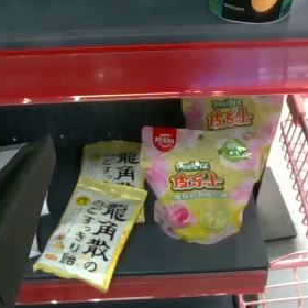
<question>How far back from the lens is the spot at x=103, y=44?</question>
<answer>0.267 meters from the camera.</answer>
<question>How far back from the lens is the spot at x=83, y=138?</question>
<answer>0.757 meters from the camera.</answer>
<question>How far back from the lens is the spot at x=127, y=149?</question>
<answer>0.736 meters from the camera.</answer>
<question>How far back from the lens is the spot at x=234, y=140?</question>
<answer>0.510 meters from the camera.</answer>
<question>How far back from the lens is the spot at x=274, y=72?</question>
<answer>0.273 meters from the camera.</answer>
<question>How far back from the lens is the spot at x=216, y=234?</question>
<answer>0.597 meters from the camera.</answer>
